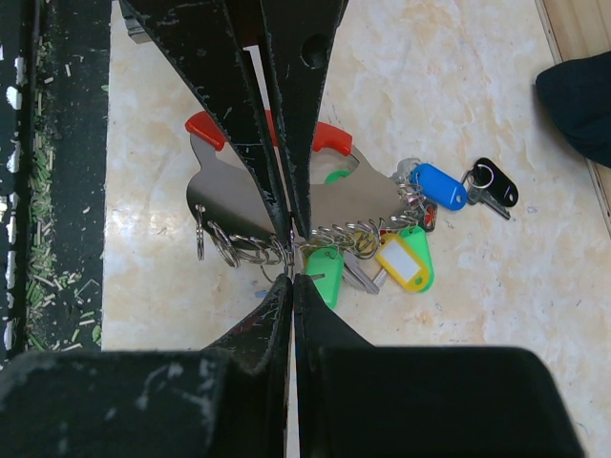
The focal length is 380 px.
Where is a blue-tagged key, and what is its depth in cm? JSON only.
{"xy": [440, 186], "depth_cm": 25.9}
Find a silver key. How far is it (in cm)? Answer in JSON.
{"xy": [478, 195], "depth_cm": 28.2}
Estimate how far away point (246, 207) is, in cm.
15.9
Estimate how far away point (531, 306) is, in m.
0.296
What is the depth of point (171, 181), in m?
0.220
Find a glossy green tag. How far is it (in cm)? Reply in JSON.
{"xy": [326, 262], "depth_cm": 22.7}
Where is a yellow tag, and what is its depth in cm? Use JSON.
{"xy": [397, 258], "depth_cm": 25.8}
